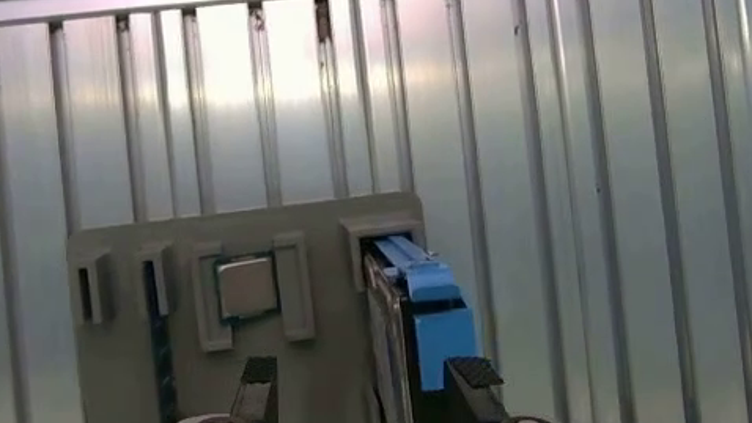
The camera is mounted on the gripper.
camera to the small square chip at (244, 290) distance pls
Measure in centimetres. About 35.4 centimetres.
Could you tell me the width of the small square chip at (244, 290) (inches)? It's about 1.2 inches across.
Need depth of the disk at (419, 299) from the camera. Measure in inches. It's 8.3 inches away.
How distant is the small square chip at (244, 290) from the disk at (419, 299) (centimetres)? Estimated: 16.4 centimetres.
